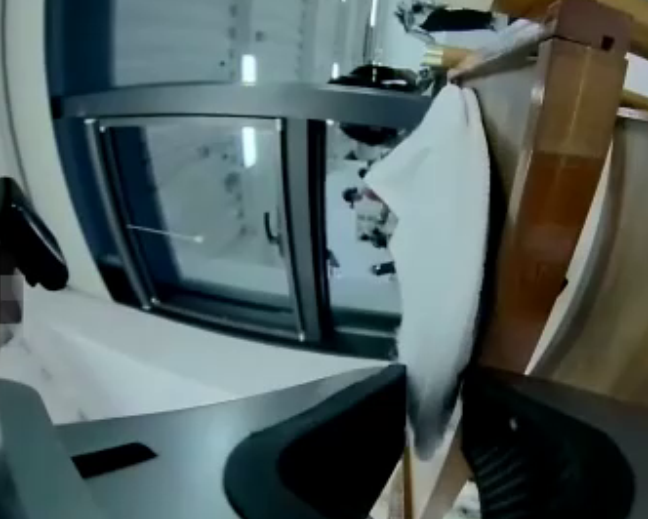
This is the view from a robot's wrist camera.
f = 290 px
range to pixel (315, 221) (m): 0.95
sensor-to-pixel (356, 356) distance (m): 1.18
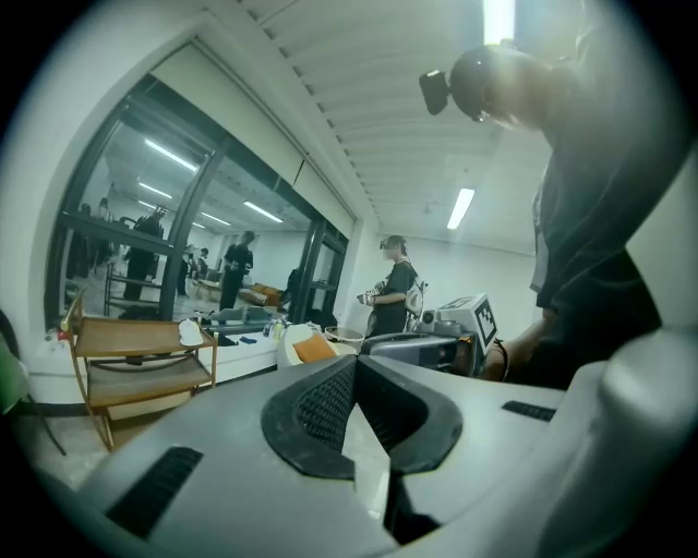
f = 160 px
range to pixel (341, 183) (m): 2.27
sensor-to-pixel (485, 243) distance (m): 3.19
